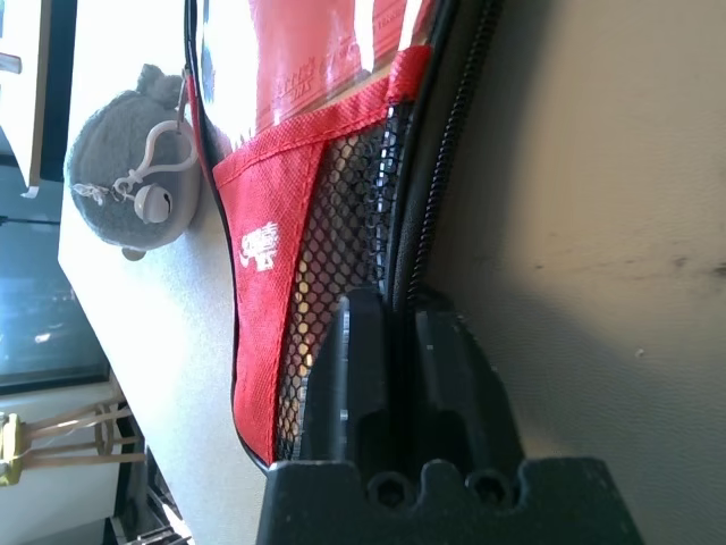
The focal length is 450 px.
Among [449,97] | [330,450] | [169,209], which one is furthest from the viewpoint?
[169,209]

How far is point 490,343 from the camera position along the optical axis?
0.374 feet

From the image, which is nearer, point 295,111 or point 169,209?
point 295,111

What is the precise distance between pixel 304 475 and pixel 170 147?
9.08 inches

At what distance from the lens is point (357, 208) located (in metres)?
0.128

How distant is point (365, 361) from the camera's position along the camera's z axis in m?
0.089

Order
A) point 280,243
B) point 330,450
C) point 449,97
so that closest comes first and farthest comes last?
point 330,450
point 449,97
point 280,243

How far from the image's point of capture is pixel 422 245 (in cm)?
10.6

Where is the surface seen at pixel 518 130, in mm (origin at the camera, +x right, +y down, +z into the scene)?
(38, -34, 105)

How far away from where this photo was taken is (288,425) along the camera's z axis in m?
0.146

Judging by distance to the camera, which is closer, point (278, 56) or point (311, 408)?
point (311, 408)

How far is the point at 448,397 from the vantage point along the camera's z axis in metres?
0.080

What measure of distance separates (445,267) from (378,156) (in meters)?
0.036

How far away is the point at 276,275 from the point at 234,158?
6.4 cm

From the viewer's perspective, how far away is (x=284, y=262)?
0.147 metres

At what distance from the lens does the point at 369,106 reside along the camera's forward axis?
123 mm

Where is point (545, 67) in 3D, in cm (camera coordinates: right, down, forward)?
(4.2, -4.6, 10.0)

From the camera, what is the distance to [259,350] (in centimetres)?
15.9

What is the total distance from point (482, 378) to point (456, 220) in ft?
0.165

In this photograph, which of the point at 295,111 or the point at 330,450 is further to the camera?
the point at 295,111

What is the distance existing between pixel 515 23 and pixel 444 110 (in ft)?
0.094

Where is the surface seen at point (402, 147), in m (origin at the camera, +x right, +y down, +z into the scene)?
(0.011, -0.030, 0.106)

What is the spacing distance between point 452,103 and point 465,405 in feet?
0.217
